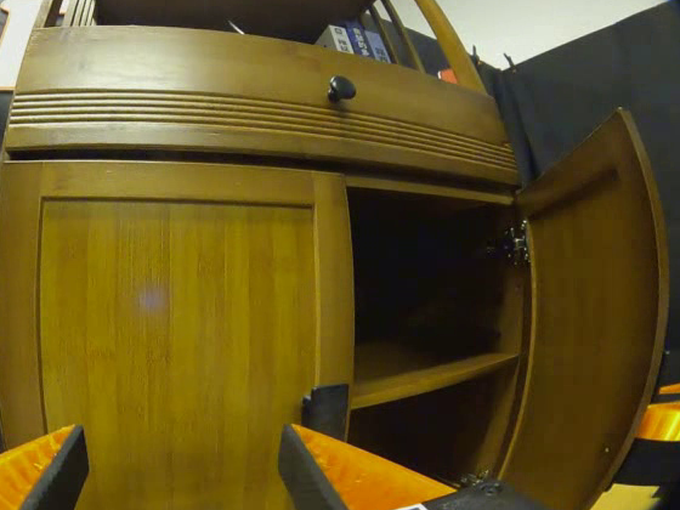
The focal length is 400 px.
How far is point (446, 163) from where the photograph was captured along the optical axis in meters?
0.404

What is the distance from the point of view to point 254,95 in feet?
0.993

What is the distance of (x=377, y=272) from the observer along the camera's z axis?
29.01 inches

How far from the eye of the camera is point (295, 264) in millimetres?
297

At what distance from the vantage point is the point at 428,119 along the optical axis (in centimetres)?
40.9

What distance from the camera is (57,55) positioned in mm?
220

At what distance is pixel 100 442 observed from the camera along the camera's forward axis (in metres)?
0.200

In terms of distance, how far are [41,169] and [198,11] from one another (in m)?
0.696

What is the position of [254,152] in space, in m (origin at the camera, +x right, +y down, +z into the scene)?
(-0.063, -0.091, 0.289)

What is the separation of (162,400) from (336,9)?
2.951ft

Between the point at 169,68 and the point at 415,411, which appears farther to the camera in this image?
the point at 415,411

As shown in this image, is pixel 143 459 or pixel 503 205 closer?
pixel 143 459

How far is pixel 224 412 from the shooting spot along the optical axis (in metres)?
0.254

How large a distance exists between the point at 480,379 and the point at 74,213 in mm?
551

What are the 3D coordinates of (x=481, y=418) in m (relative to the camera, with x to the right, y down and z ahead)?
(0.233, 0.256, 0.504)

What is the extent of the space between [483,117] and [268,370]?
17.52 inches

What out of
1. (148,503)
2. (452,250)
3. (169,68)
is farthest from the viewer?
(452,250)

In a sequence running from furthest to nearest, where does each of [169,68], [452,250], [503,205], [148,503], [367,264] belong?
[367,264]
[452,250]
[503,205]
[169,68]
[148,503]

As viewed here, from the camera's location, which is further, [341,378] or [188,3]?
[188,3]

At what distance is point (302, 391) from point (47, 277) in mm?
214

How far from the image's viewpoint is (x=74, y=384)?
0.197m

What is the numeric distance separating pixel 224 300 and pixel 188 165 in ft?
0.376

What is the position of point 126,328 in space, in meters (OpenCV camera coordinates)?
(-0.137, 0.057, 0.222)
